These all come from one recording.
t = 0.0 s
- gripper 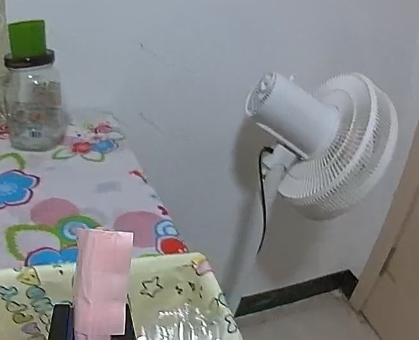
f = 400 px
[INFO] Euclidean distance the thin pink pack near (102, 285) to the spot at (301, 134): 627 mm
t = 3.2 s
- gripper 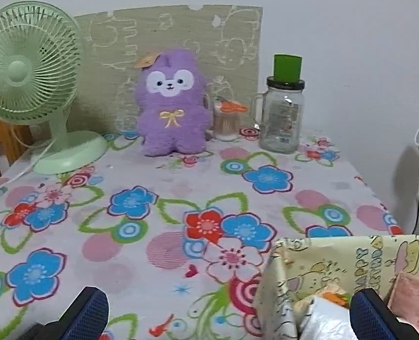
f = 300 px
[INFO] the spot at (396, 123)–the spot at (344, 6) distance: 349 mm
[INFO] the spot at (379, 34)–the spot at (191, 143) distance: 524 mm
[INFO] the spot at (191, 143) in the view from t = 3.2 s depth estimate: 564 mm
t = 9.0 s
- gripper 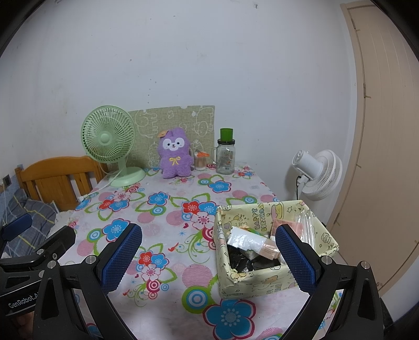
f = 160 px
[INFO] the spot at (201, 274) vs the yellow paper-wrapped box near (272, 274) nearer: the yellow paper-wrapped box near (272, 274)
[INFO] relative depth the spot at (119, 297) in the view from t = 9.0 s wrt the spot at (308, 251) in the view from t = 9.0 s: 135 mm
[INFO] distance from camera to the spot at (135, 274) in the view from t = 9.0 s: 258 mm
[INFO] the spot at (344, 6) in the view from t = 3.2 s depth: 567 mm
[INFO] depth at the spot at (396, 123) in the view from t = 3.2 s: 705 mm
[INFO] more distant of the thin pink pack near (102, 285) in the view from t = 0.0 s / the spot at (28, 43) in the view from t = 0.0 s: the spot at (28, 43) in the view from t = 0.0 s
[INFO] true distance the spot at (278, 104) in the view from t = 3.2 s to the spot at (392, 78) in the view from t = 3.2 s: 371 mm
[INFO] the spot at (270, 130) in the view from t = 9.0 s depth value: 766 mm
